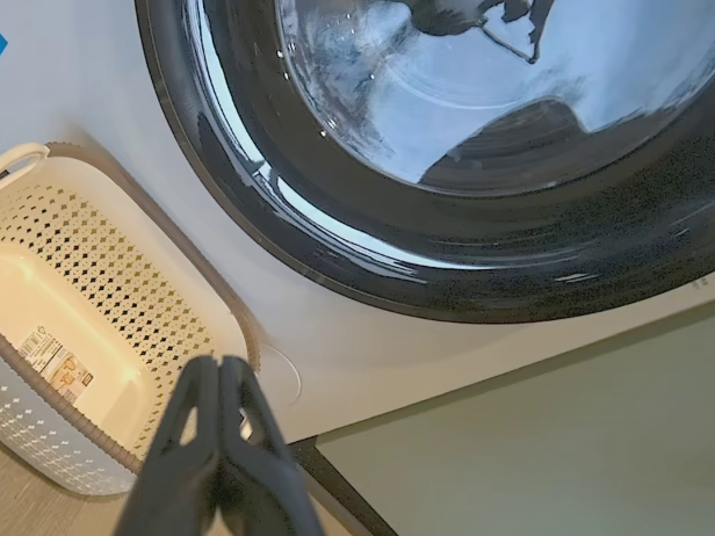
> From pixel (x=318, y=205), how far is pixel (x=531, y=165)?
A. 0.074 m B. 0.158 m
B
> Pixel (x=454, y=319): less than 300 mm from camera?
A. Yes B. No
B
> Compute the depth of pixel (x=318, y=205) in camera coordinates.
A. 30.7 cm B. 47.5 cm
B
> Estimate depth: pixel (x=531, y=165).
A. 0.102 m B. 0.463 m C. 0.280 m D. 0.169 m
B
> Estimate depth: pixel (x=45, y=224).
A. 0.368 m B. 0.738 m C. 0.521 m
C
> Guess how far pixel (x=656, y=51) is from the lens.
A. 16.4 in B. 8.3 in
A
